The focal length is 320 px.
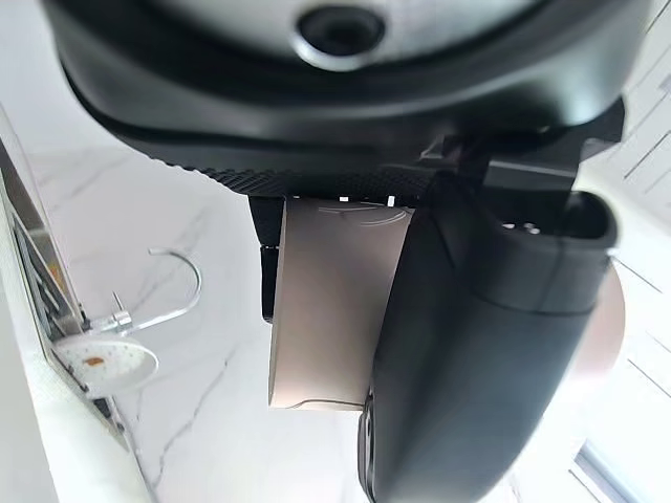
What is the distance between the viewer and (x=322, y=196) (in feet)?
0.319

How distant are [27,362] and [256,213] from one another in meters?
0.334

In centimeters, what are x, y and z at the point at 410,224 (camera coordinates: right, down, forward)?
(1.4, -0.9, 7.5)

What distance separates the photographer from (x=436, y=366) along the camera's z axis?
0.067 metres

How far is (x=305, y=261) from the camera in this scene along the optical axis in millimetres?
89

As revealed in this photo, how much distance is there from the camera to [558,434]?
11.4 centimetres

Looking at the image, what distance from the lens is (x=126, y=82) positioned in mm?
49

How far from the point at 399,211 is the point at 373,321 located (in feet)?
0.107

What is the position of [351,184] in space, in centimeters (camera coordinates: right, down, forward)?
(0.0, -2.2, 8.9)

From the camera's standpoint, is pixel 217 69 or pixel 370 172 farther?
pixel 370 172

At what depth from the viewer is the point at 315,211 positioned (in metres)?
0.093

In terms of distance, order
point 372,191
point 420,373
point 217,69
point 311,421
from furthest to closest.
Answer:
1. point 311,421
2. point 372,191
3. point 420,373
4. point 217,69

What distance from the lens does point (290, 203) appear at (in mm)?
94

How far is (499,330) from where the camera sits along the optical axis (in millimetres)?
60

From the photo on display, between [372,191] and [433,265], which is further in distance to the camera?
[372,191]

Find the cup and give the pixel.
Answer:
(330,303)

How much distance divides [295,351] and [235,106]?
0.064 meters

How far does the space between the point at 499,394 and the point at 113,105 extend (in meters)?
0.090
